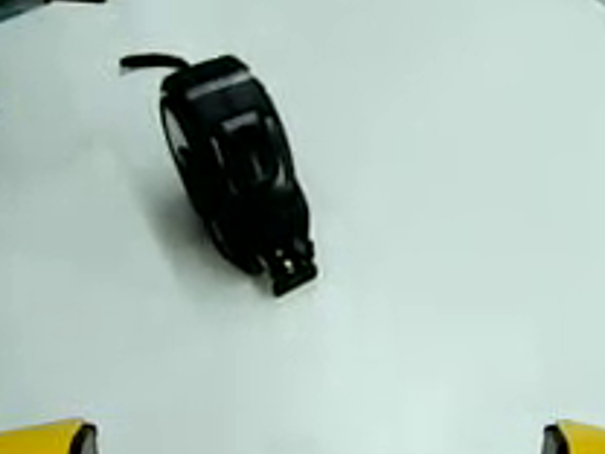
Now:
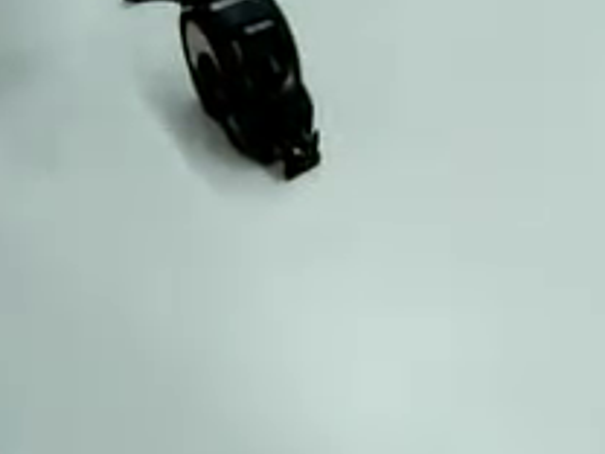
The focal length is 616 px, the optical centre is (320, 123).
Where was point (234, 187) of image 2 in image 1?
[219, 301]
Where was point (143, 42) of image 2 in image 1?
[133, 120]
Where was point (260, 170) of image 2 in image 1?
[247, 282]
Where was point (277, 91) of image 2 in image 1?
[266, 194]
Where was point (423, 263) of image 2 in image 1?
[429, 408]
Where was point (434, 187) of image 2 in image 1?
[449, 310]
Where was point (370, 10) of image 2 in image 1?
[389, 82]
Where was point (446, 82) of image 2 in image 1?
[471, 174]
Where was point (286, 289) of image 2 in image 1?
[265, 435]
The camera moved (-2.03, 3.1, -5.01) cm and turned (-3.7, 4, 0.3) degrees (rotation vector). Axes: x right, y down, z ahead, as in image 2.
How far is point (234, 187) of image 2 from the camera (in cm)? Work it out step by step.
Match in image 1: (219, 301)
Lens distortion: too large to triangulate
Depth ≈ 31.9 cm
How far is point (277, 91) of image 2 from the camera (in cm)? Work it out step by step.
Match in image 1: (266, 194)
Lens distortion: small
With the camera's turn undone = (266, 194) rotated by (3.7, -4, -0.3) degrees = (223, 155)
Parallax in y = 155 - 91 = 64 px
Pixels from centre = 155 - 123 = 32 px
Depth = (focal length × move down - pixels from centre × move ahead) / parallax = (616 × 3.1 - 32 × (-5.01)) / 64 = (1909.6 - (-160.32)) / 64 = 2069.92 / 64 = 32.3 cm
